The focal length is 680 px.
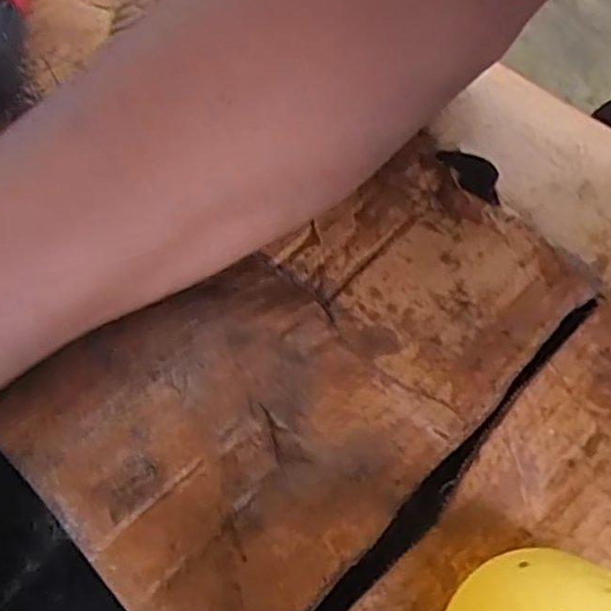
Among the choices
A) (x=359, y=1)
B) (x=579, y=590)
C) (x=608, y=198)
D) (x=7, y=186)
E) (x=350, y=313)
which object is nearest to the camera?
(x=579, y=590)

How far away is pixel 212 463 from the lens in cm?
20.4

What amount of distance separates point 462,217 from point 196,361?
0.118 meters

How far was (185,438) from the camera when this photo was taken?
0.204m

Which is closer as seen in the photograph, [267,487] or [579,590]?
[579,590]

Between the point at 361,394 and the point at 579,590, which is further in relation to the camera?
the point at 361,394

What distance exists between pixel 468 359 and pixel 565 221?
0.073 meters

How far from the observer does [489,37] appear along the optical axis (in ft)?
0.774

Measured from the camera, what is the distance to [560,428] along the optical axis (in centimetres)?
24.0

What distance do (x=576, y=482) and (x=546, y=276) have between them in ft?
0.237

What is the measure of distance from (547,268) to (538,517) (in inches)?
3.42

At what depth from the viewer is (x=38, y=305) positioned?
0.185 metres

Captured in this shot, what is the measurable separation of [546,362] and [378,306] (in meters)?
0.061

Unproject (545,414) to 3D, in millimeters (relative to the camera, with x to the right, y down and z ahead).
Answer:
(83, 38, 240)

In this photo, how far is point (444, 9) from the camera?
222mm

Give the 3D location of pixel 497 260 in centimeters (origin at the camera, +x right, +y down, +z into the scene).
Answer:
(7.1, -1.7, 25.4)

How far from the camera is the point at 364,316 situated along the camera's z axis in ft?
0.818

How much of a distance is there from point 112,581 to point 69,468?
32mm

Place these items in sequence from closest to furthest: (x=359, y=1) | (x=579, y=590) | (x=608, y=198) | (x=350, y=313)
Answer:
1. (x=579, y=590)
2. (x=359, y=1)
3. (x=350, y=313)
4. (x=608, y=198)

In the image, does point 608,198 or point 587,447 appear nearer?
point 587,447

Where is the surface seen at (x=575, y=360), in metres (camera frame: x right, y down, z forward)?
(0.096, 0.019, 0.247)

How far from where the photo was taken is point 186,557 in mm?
190

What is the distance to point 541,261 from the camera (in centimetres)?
25.2
